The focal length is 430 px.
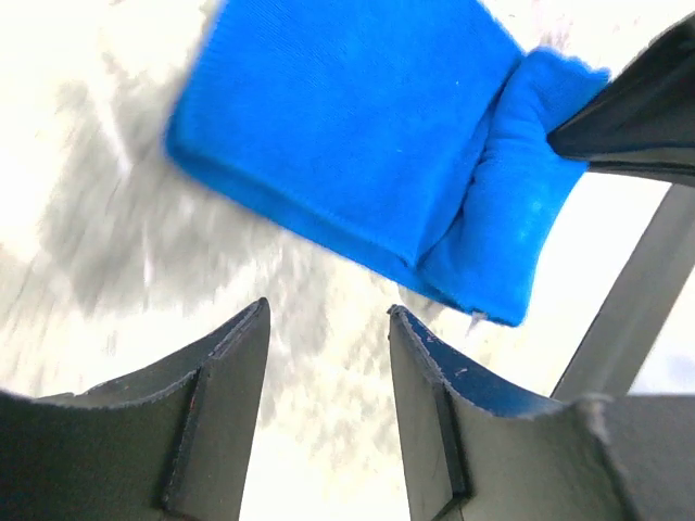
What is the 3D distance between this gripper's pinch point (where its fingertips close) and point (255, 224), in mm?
71

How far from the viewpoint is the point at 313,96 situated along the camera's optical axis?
195 millimetres

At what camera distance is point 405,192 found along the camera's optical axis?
225 mm

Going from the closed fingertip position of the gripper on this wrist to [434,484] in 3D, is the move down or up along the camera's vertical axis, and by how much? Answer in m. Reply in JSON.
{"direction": "down", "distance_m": 0.022}

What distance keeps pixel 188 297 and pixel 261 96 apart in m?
0.095

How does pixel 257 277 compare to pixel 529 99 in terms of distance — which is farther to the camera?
pixel 529 99

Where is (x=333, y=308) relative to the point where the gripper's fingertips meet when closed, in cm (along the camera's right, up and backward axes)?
(-0.1, -0.7, -8.3)

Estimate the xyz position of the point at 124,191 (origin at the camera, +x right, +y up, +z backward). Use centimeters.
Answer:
(-8.8, 2.9, -16.8)

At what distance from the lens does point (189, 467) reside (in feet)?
0.245

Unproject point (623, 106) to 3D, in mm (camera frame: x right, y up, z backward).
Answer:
(135, 76, -204)

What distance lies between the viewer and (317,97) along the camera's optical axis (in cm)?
19.7

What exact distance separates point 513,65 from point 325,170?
0.133 meters

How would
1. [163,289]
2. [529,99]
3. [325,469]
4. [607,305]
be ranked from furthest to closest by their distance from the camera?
[607,305]
[325,469]
[529,99]
[163,289]

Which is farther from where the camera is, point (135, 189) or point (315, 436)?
point (315, 436)

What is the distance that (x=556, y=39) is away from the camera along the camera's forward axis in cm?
27.5

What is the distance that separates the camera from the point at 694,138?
175 millimetres

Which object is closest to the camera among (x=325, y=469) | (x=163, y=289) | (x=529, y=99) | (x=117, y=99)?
(x=117, y=99)

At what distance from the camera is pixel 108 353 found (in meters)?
0.178

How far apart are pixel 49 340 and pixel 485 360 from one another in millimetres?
267

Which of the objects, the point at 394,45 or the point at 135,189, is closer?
the point at 135,189

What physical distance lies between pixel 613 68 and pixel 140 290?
0.352 metres

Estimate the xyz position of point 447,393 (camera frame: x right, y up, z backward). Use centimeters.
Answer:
(1.8, -2.3, -7.5)

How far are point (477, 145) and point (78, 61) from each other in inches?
7.46

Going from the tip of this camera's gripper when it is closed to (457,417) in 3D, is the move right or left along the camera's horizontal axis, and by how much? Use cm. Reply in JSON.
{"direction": "right", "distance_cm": 2.2}

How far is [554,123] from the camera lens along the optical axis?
226mm

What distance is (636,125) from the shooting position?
0.646ft

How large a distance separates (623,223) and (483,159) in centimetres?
21.6
